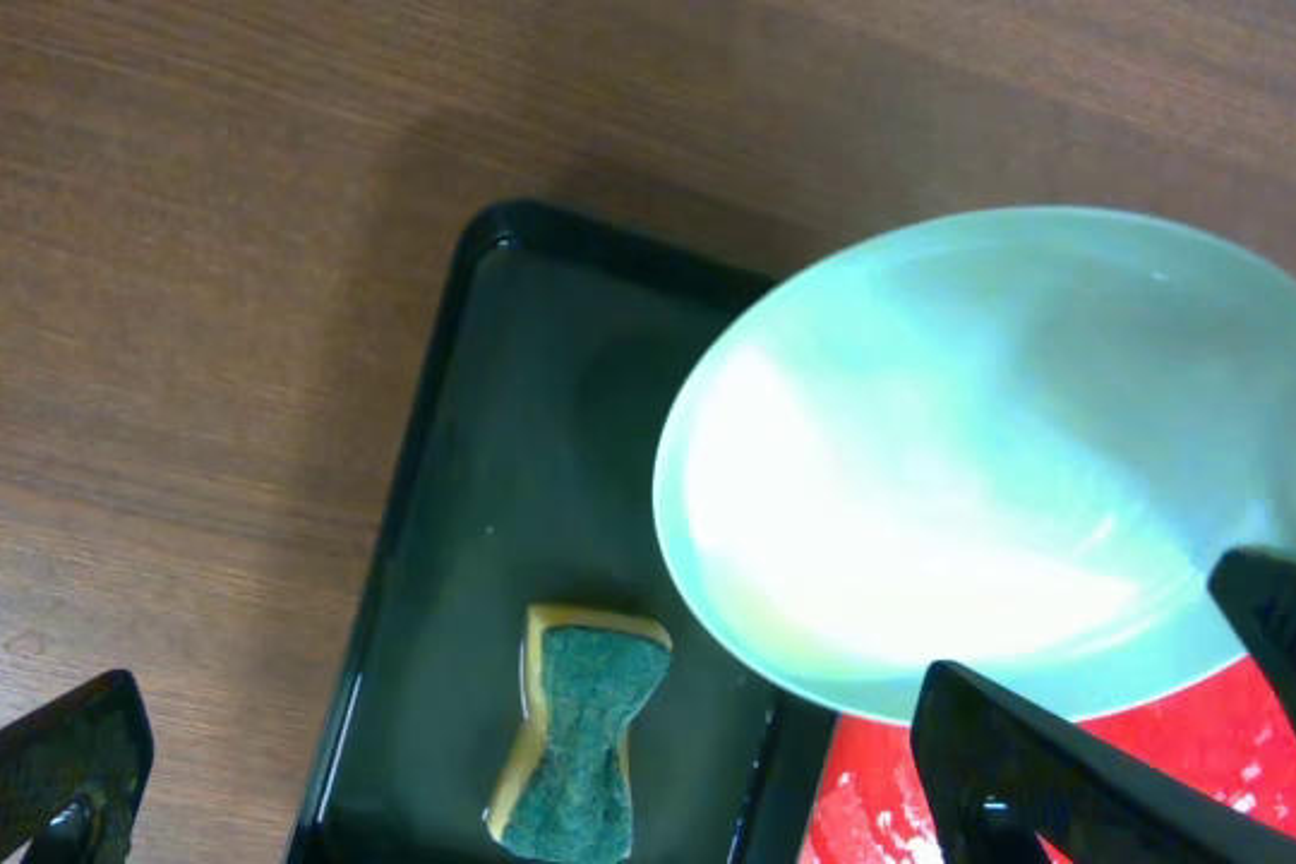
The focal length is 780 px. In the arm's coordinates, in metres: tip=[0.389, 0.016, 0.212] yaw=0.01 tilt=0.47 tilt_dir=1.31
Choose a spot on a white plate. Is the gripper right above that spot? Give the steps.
White plate: at (980, 445)
Spot straight below the gripper: (462, 517)
Gap right in the image ≈ 0.151 m
Gap up in the image ≈ 0.031 m
Image right, in the arm's axes = (cos(yaw), sin(yaw)) = (cos(0.01), sin(0.01)) = (1.000, 0.010)
Image up, in the arm's axes = (-sin(yaw), cos(yaw)) = (-0.010, 1.000)
Move = gap right * image right + gap up * image up = 0.151 * (1.000, 0.010) + 0.031 * (-0.010, 1.000) = (0.151, 0.033) m
Goal = tip + move = (0.389, 0.016) + (0.151, 0.033) = (0.540, 0.049) m
Distance to move = sqrt(0.151^2 + 0.033^2) = 0.155 m
Lined up (within 0.02 m)? 0.155 >= 0.02, so no
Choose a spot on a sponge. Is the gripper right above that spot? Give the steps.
Sponge: at (596, 651)
Spot straight below the gripper: (462, 517)
Gap right in the image ≈ 0.050 m
Gap up in the image ≈ -0.047 m
Image right, in the arm's axes = (cos(yaw), sin(yaw)) = (cos(0.01), sin(0.01)) = (1.000, 0.010)
Image up, in the arm's axes = (-sin(yaw), cos(yaw)) = (-0.010, 1.000)
Move = gap right * image right + gap up * image up = 0.050 * (1.000, 0.010) + (-0.047) * (-0.010, 1.000) = (0.050, -0.046) m
Goal = tip + move = (0.389, 0.016) + (0.050, -0.046) = (0.439, -0.030) m
Distance to move = sqrt(0.050^2 + (-0.046)^2) = 0.068 m
Lined up (within 0.02 m)? 0.068 >= 0.02, so no
